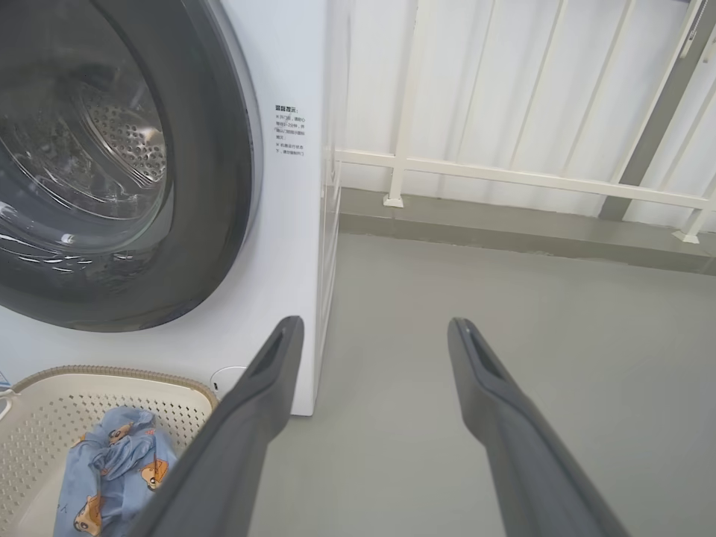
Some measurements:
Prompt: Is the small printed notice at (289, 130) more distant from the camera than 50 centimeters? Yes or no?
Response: No

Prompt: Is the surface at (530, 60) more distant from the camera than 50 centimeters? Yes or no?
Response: Yes

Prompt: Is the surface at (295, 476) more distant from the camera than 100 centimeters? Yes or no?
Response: No

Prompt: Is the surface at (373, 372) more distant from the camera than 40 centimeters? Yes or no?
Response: Yes

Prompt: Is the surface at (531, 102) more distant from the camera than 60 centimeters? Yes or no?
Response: Yes

